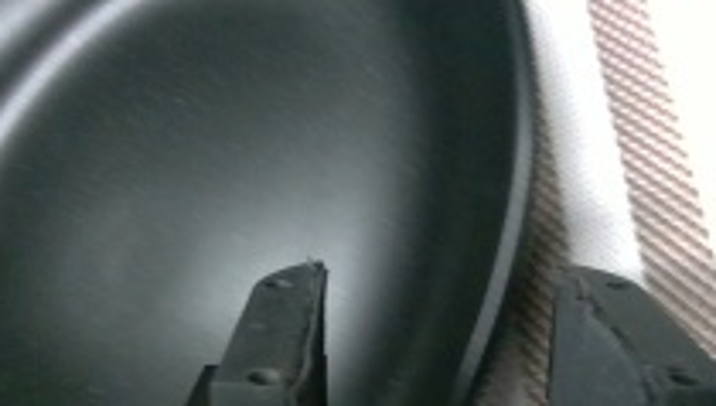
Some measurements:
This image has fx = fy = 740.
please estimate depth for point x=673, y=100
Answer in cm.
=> About 13.5 centimetres.
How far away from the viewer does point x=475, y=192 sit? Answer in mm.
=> 118 millimetres from the camera.
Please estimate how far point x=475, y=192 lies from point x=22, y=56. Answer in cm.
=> Somewhere around 16.9 centimetres.
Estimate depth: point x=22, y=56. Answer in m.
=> It's roughly 0.230 metres from the lens.
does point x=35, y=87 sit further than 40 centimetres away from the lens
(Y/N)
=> N
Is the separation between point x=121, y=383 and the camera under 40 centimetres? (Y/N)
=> Y
